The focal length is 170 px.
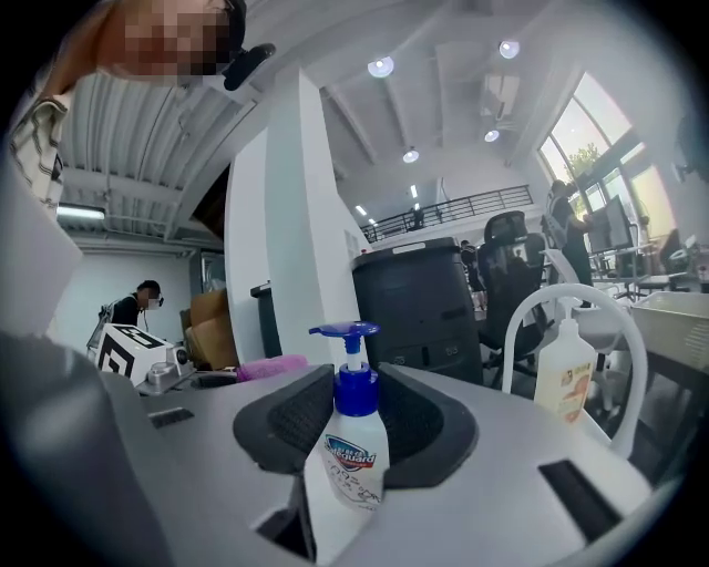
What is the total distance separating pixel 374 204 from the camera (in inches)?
233.01

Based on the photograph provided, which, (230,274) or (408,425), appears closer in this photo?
(408,425)

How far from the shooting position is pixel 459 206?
4.681 m

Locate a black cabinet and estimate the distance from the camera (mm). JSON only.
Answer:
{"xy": [415, 305], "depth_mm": 662}

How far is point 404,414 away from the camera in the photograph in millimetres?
77

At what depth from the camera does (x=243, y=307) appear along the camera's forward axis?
1.111m

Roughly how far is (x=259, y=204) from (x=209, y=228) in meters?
1.585

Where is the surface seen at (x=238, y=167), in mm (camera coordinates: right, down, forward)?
(-1080, -1070, 1188)

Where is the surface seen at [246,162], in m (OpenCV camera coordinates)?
(-1.057, -1.176, 1.252)

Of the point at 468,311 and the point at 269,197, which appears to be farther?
the point at 468,311

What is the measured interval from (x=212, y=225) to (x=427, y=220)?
5.808 metres

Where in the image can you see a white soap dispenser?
(347, 474)

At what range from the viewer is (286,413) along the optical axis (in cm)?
6.2

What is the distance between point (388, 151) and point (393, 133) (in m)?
0.608

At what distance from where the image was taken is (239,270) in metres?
1.136

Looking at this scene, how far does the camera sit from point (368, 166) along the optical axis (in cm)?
512.6

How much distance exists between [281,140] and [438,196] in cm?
605.4

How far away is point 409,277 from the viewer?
0.671 metres
